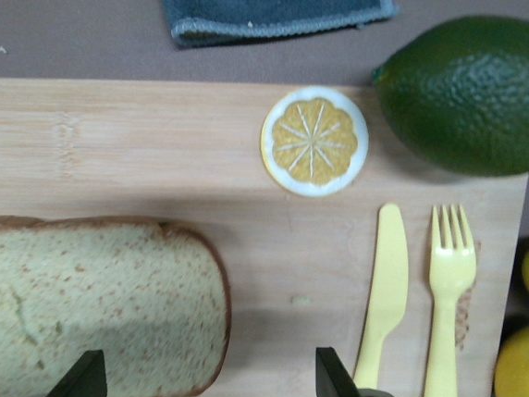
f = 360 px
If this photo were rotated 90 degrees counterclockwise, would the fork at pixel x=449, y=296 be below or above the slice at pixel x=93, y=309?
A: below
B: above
B
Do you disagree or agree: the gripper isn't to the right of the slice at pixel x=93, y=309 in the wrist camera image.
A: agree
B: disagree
B
